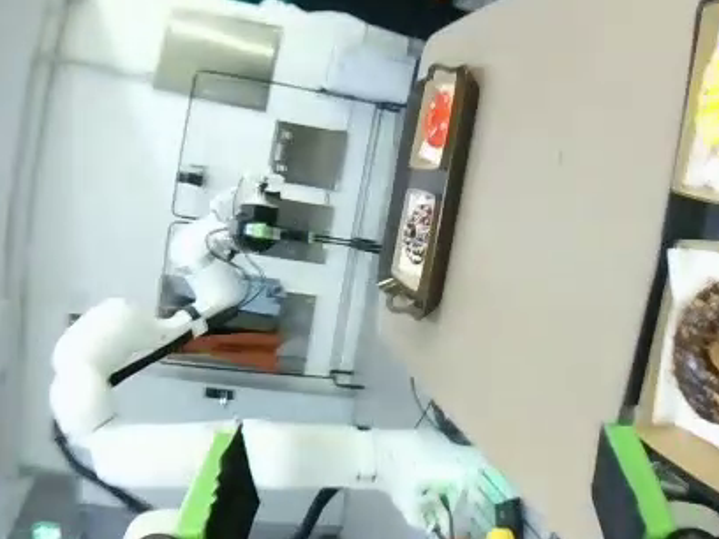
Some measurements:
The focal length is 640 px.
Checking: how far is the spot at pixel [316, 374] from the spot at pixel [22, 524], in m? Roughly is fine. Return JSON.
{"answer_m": 2.46}
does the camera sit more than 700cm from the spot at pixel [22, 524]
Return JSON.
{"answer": false}
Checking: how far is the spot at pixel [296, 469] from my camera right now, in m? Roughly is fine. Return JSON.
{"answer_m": 1.02}
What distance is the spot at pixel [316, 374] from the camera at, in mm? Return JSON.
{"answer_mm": 4431}
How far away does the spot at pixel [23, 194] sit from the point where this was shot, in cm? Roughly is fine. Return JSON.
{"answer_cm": 354}
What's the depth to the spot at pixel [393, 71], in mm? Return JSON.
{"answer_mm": 4046}
